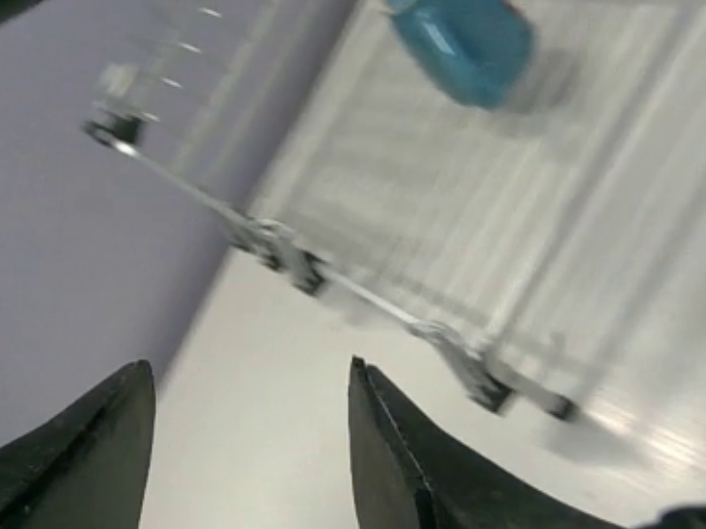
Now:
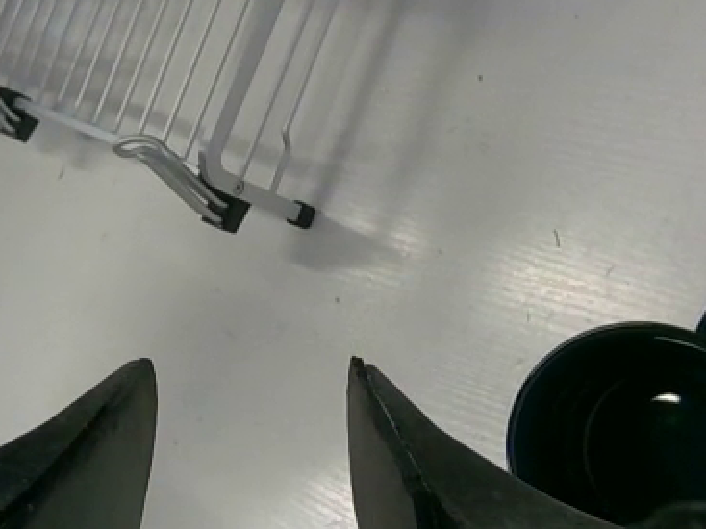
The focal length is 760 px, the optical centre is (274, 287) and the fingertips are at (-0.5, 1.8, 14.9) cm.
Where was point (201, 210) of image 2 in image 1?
[471, 390]
